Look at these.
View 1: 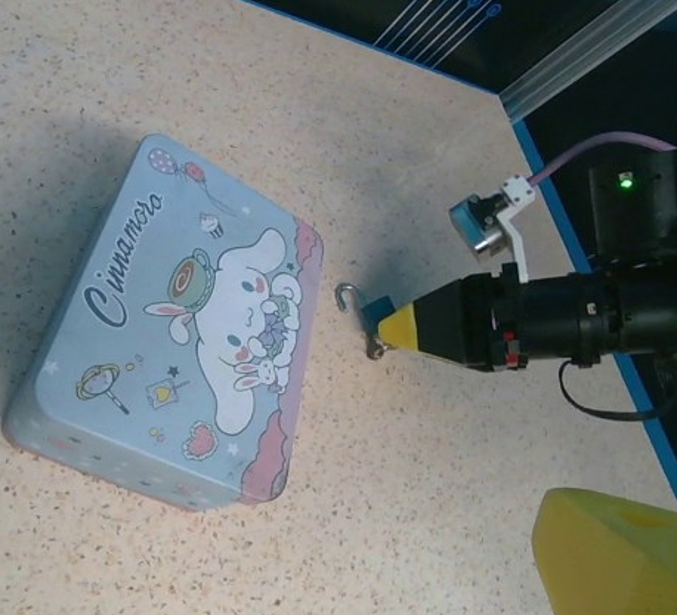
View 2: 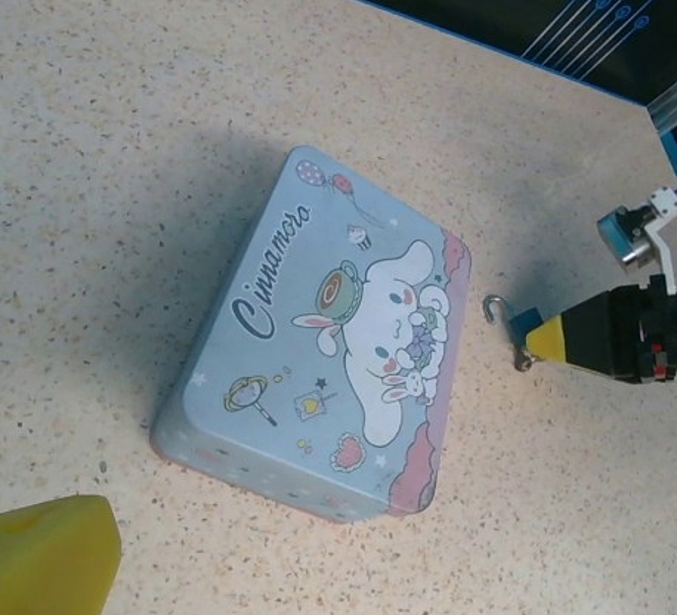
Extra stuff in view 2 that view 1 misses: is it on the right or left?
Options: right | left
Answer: left
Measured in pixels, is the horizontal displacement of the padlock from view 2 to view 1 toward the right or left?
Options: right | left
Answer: left
